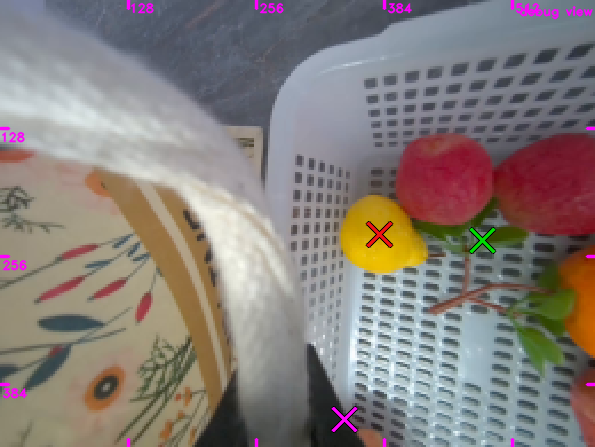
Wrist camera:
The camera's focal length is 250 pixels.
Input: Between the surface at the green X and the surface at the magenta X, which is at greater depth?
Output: the surface at the green X
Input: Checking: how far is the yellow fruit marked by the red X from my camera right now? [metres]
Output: 0.176 meters
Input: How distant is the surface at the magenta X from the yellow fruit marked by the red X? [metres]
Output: 0.127 meters
